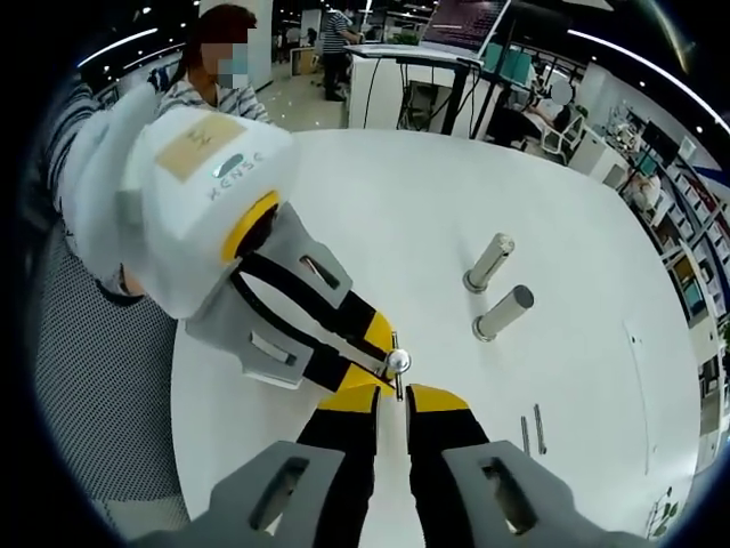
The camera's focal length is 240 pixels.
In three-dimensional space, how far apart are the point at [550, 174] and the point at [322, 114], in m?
Approximately 2.61 meters

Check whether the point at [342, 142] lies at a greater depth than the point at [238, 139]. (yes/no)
Yes

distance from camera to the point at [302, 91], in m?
Approximately 2.79 meters

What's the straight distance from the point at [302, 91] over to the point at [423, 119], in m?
Approximately 2.27 meters

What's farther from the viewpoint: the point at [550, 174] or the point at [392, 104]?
The point at [392, 104]

